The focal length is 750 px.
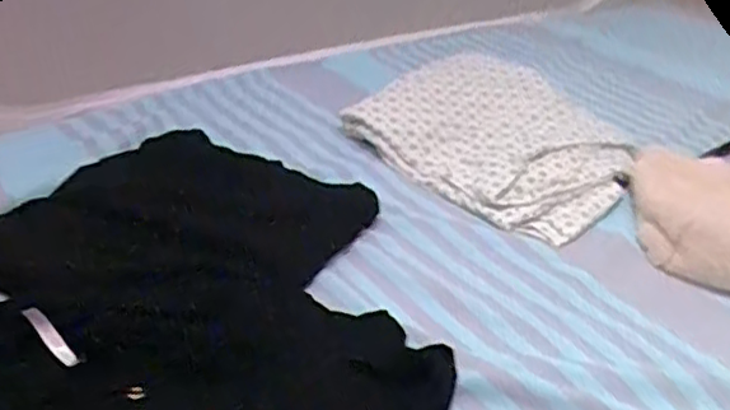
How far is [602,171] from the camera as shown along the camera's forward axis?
0.887 m

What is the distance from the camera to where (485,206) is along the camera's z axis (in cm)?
80.9

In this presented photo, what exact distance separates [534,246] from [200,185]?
13.81 inches

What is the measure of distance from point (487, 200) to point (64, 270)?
1.424 feet

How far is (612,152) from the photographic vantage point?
3.048 ft

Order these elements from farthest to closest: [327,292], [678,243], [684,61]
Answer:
1. [684,61]
2. [678,243]
3. [327,292]

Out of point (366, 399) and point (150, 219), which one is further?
point (150, 219)

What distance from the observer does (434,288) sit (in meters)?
0.699

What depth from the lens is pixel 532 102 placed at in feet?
3.193

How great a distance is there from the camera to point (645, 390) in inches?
23.35

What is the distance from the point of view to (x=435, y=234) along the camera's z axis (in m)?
0.790

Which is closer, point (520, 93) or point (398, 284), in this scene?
point (398, 284)

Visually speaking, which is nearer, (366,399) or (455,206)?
(366,399)

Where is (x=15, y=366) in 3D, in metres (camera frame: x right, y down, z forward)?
(-0.256, 0.118, 0.548)

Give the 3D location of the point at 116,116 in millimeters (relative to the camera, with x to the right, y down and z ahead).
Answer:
(-300, -107, 902)

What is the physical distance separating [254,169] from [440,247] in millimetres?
216

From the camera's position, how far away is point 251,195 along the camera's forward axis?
2.632ft

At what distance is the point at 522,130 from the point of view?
0.917 metres

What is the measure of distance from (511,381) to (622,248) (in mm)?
280

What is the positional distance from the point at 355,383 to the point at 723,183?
1.859 ft

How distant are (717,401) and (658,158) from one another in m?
0.424

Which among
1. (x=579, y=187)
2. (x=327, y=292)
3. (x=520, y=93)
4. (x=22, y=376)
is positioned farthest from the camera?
(x=520, y=93)

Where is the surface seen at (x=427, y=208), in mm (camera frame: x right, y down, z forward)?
(68, 3, 811)
